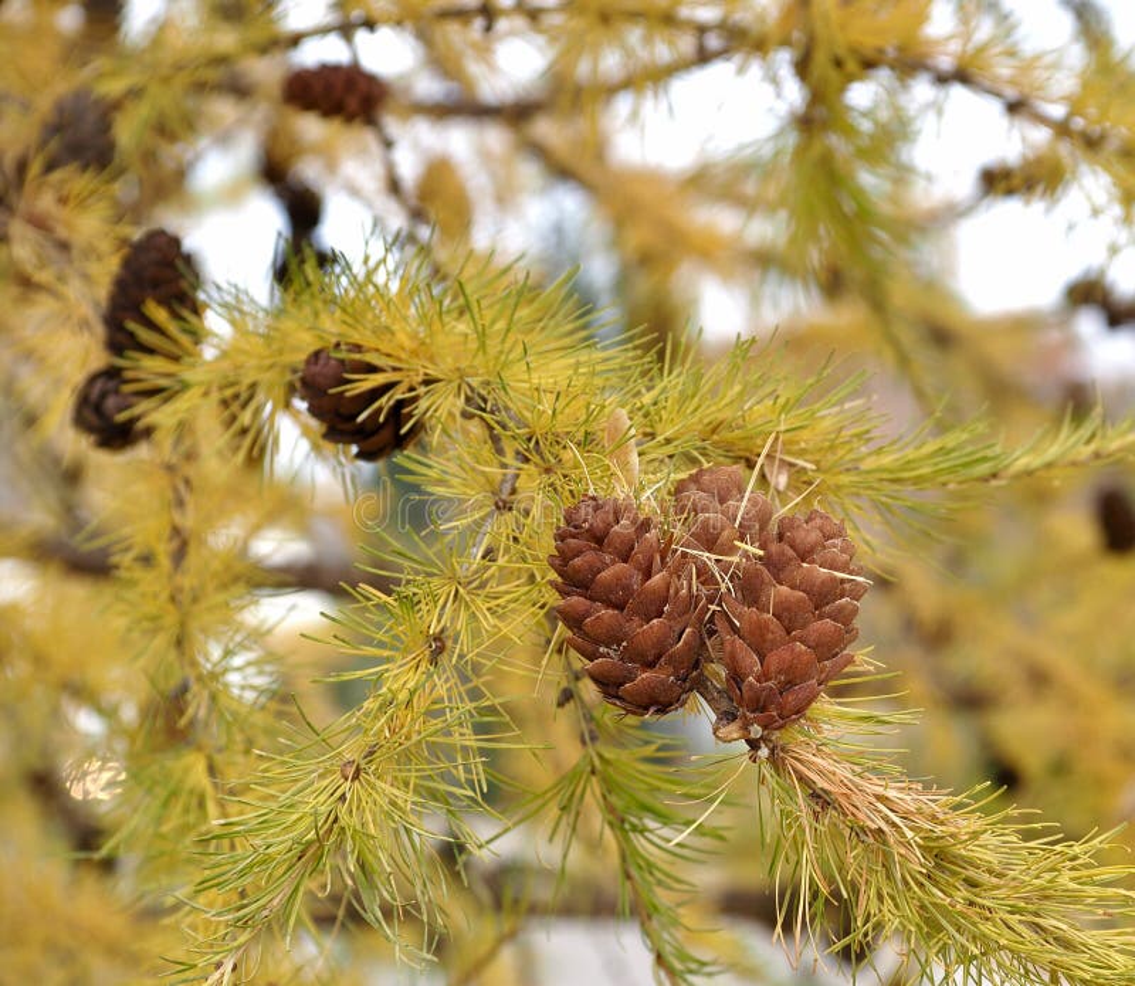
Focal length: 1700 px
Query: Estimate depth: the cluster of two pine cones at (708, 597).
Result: From the viewpoint of this photo, the cluster of two pine cones at (708, 597) is 8.9 inches away.
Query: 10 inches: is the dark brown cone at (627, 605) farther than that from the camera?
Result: No.
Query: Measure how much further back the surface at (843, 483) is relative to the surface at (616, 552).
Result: Compared with the surface at (616, 552), the surface at (843, 483) is farther from the lens by 2.1 inches.
